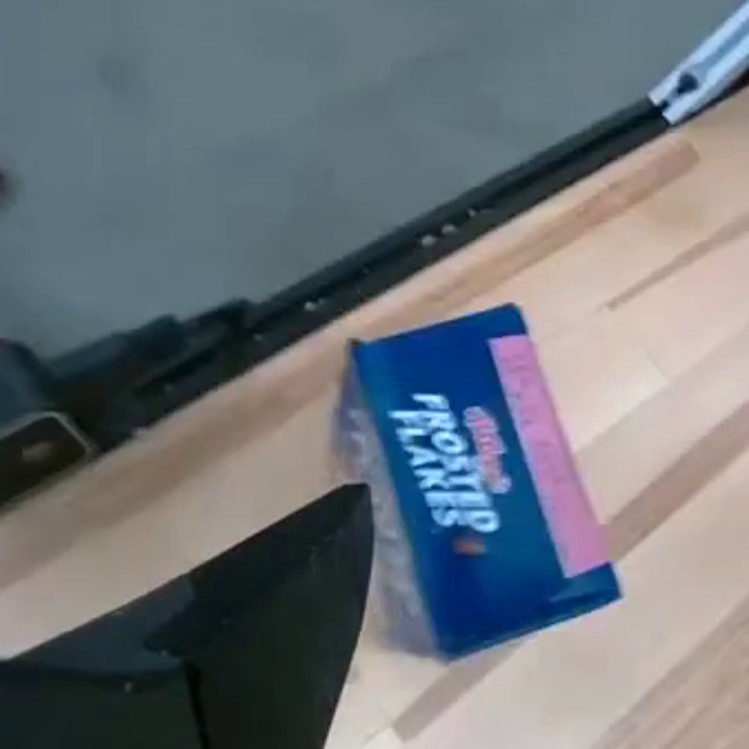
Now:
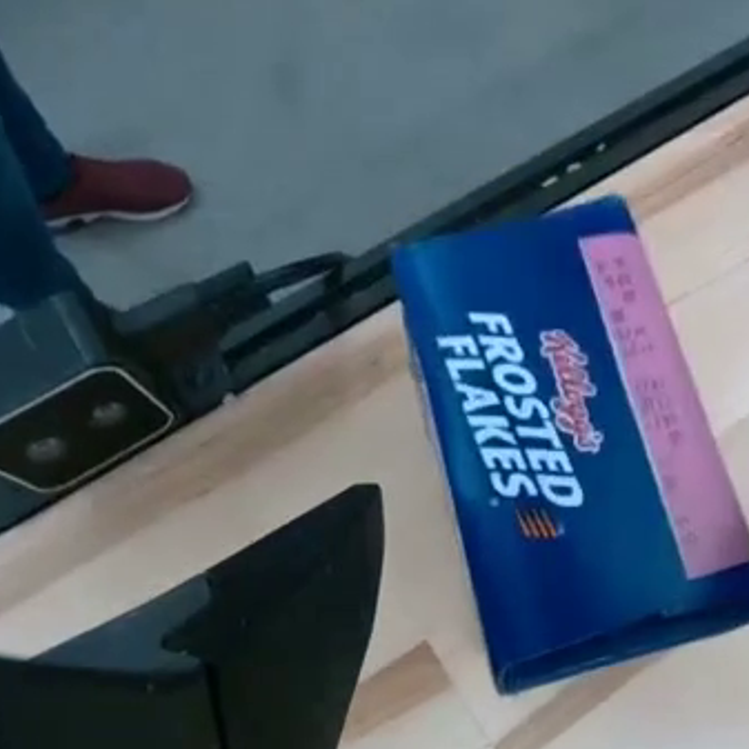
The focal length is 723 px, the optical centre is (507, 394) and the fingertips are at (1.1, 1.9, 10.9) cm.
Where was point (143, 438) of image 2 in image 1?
[58, 471]
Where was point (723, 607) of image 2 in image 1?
[589, 595]
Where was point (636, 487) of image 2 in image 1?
[531, 516]
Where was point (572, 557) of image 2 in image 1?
[490, 567]
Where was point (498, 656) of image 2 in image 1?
[443, 639]
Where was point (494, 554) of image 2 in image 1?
[435, 567]
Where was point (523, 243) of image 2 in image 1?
[450, 342]
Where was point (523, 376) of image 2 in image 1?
[454, 440]
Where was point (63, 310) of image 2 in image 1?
out of view
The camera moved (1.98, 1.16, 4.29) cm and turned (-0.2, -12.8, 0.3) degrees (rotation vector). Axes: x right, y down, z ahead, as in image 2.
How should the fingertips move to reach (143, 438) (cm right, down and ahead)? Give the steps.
Match in image 1: (58, 471)
Lens distortion: small
With the camera's turn undone = (58, 471) rotated by (0.2, 12.8, -0.3) degrees = (258, 462)
Disparity in x = 258 − 143 = 115 px
Pixels from centre = 258 − 507 = -249 px
Depth = (focal length × move right − pixels from centre × move ahead) ÷ disparity = (723 × 1.98 − (-249) × 4.29) ÷ 115 = (1431.54 − (-1068.21)) ÷ 115 = 2499.75 ÷ 115 = 21.7 cm
Right of the camera = (x − centre x) × depth ÷ focal length = (143 − 507) × 21.7 ÷ 723 = -10.9 cm
Down from the camera = (y − centre y) × depth ÷ focal length = (438 − 394) × 21.7 ÷ 723 = 1.3 cm
Offset = (right, down, depth) − fingertips = (-10.9, 1.3, 21.7) − (1.1, 1.9, 10.9) = (-12.0, -0.6, 10.8) cm
Would the fingertips close on that exact spot? no
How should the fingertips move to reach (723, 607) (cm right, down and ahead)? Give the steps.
Match in image 1: (589, 595)
Lens distortion: small
With the camera's turn undone = (589, 595) rotated by (0.2, 12.8, -0.3) degrees = (761, 602)
Disparity in x = 761 − 723 = 38 px
Pixels from centre = 761 − 507 = 254 px
Depth = (focal length × move right − pixels from centre × move ahead) ÷ disparity = (723 × 1.98 − 254 × 4.29) ÷ 38 = (1431.54 − 1089.66) ÷ 38 = 341.88 ÷ 38 = 9.0 cm
Right of the camera = (x − centre x) × depth ÷ focal length = (723 − 507) × 9.0 ÷ 723 = 2.7 cm
Down from the camera = (y − centre y) × depth ÷ focal length = (607 − 394) × 9.0 ÷ 723 = 2.7 cm
Offset = (right, down, depth) − fingertips = (2.7, 2.7, 9.0) − (1.1, 1.9, 10.9) = (1.6, 0.8, -1.9) cm
Would the fingertips close on that exact spot? yes
